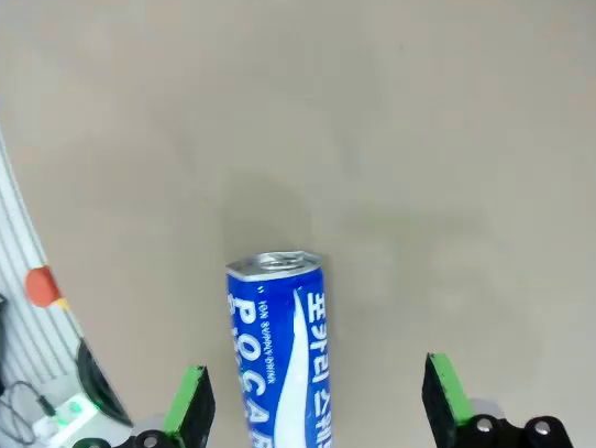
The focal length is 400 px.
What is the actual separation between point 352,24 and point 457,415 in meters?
0.173

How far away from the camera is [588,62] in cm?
15.5

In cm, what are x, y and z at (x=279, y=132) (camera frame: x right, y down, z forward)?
(-0.9, -4.6, 19.7)

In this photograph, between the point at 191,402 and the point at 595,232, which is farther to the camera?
the point at 595,232

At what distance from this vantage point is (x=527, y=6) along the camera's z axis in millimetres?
158

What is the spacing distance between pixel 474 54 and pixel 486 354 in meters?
0.159

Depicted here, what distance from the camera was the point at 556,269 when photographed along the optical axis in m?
0.182

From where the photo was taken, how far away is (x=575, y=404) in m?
0.189

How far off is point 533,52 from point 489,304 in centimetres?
13.3

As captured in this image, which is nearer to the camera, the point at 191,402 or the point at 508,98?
the point at 191,402

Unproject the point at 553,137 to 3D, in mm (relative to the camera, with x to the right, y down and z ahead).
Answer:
(129, -45, 170)

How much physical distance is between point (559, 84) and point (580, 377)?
0.550 feet

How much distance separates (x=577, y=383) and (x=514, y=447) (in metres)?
0.162

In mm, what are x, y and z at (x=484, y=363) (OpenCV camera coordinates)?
(107, 77, 201)

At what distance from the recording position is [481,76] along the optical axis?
0.172 meters

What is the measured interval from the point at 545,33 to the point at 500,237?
0.357 feet

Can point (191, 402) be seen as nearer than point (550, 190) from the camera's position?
Yes

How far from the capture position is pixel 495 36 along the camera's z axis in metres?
0.167

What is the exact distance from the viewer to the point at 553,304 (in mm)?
186

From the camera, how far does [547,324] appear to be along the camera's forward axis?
0.189 meters

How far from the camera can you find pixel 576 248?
0.178 meters
